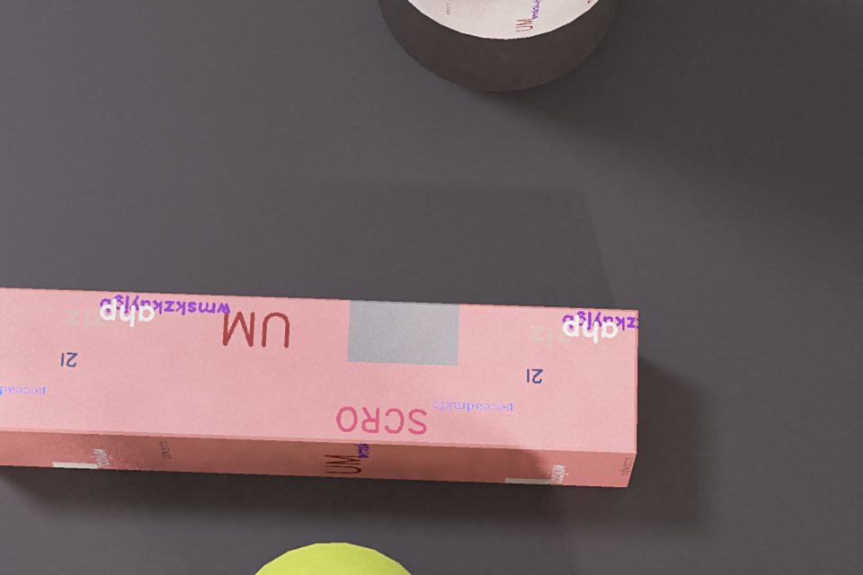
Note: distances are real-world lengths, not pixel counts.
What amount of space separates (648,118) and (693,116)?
0.045ft

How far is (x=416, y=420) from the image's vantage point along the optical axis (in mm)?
844

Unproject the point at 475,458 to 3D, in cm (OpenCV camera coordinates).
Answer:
(1.2, 4.9, 85.4)

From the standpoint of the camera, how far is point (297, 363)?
0.849 metres

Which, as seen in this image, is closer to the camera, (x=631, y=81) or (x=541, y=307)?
(x=541, y=307)

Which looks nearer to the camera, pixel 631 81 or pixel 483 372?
pixel 483 372

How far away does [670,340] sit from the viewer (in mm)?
893

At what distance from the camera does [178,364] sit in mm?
849

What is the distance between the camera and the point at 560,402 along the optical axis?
2.777ft

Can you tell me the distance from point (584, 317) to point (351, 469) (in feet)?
0.267

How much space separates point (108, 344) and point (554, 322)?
0.415ft

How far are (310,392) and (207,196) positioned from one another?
8.9 cm

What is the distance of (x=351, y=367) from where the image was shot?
2.786 ft

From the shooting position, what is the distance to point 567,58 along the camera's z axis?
91.0cm

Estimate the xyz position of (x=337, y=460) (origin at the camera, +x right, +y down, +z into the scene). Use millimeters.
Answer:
(-27, 50, 860)

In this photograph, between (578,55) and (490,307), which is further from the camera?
(578,55)

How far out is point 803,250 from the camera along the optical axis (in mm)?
903

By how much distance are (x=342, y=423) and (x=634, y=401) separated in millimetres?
82

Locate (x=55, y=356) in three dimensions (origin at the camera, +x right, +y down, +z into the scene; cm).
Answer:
(-10.6, 1.9, 84.9)

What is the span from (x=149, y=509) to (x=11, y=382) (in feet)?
0.195

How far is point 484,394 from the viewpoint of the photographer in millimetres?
847
